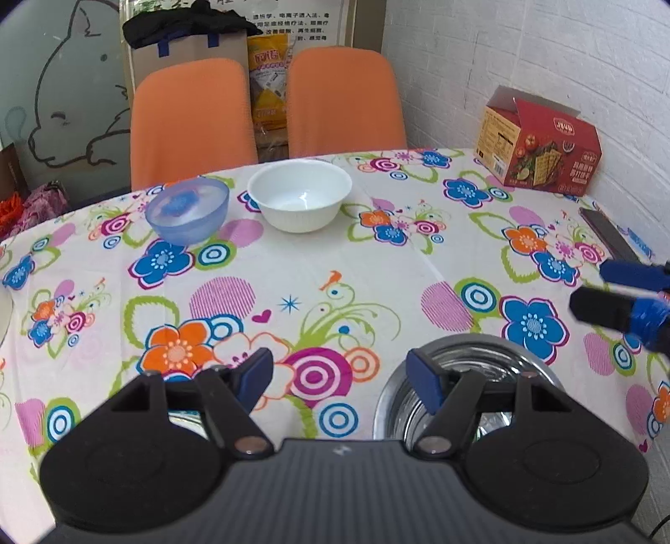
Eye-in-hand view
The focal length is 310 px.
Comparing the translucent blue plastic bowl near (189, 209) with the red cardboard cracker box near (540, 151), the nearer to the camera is the translucent blue plastic bowl.
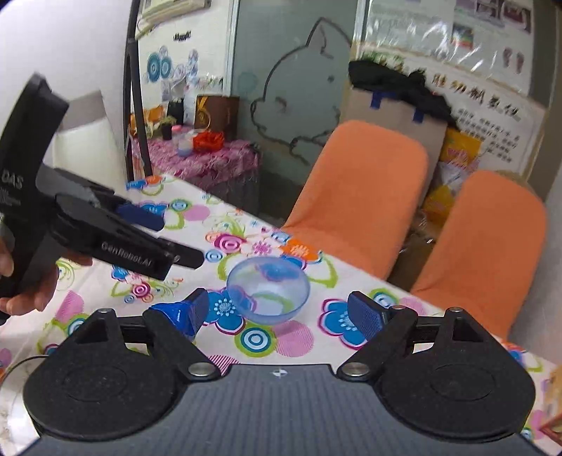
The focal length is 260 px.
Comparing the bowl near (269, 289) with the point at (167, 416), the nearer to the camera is the point at (167, 416).
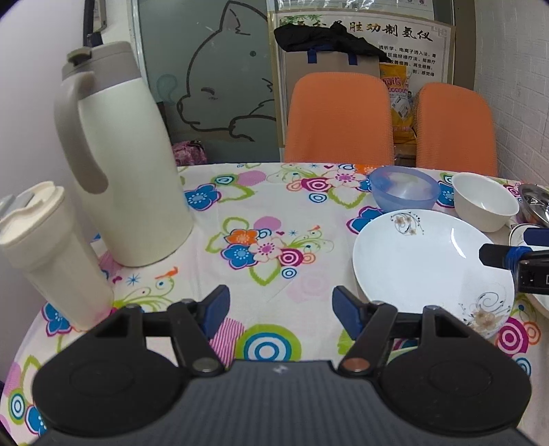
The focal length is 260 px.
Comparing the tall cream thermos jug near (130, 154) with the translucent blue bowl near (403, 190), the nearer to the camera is the tall cream thermos jug.
